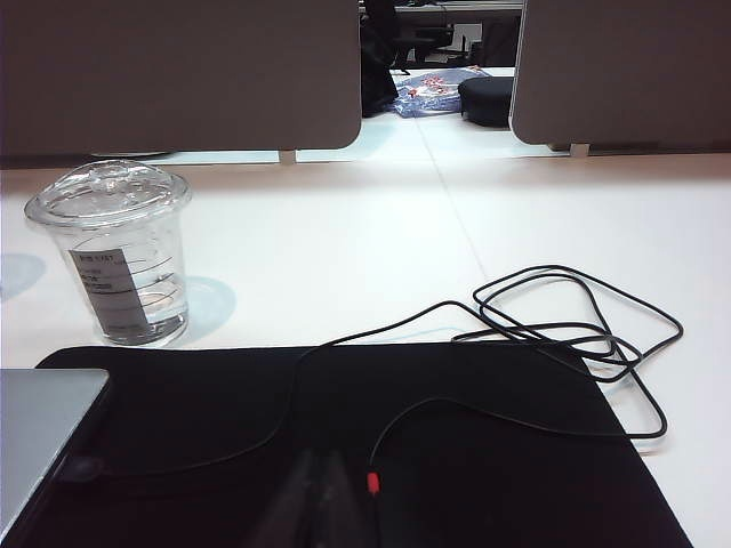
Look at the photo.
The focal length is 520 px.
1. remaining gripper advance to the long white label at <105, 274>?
20.9 centimeters
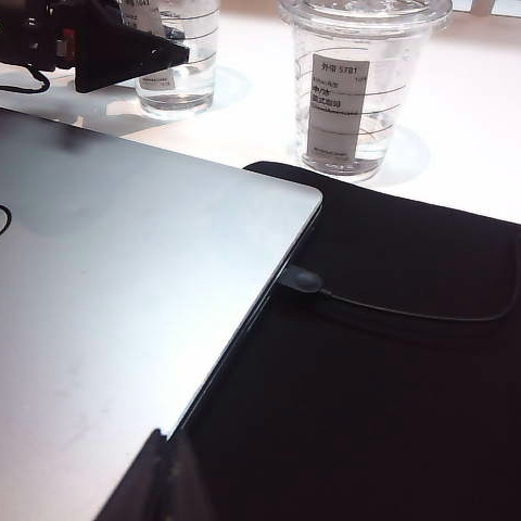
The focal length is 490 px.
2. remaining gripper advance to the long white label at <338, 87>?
23.0 centimeters
